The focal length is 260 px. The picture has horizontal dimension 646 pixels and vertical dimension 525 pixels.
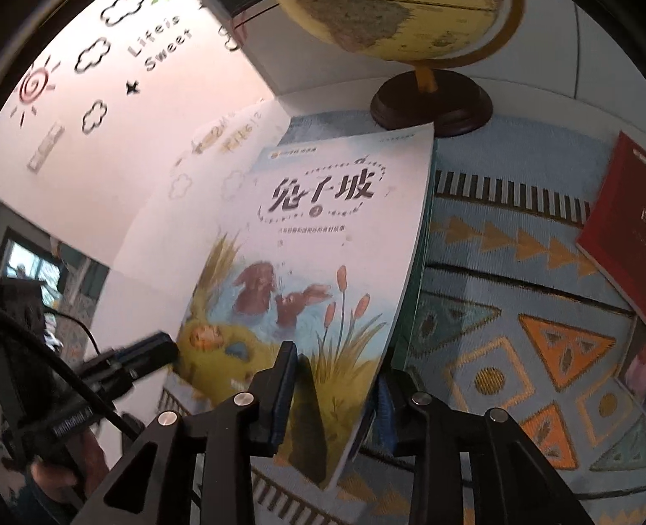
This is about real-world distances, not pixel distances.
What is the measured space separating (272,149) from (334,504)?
0.299m

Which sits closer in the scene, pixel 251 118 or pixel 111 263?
pixel 251 118

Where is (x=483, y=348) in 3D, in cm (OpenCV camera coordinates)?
(9.5, 4.9, 12.5)

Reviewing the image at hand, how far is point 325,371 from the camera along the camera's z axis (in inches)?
4.48

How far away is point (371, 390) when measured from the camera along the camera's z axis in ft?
0.319

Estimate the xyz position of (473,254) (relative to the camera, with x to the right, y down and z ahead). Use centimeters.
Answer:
(10.0, -0.7, 15.2)

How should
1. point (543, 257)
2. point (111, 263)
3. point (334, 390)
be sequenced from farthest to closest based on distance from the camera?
point (111, 263) > point (543, 257) > point (334, 390)

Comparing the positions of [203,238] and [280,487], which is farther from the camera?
[203,238]

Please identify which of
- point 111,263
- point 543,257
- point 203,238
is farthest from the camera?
point 111,263

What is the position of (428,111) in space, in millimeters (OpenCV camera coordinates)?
(100, -150, 206)

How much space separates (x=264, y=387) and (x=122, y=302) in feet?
1.388

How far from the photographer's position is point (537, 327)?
0.372 ft

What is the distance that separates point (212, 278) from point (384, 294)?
0.436 ft

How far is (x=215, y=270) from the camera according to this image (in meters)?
0.190

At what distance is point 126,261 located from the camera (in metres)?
0.404

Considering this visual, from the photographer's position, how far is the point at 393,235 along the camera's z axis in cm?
13.8

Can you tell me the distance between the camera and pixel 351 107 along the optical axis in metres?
0.289

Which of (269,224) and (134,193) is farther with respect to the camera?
(134,193)

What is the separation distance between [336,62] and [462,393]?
0.431 meters

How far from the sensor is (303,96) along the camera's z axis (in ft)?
1.200

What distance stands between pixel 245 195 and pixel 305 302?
124 millimetres

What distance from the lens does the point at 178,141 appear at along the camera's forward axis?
1.208 m

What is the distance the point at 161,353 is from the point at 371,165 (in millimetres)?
195
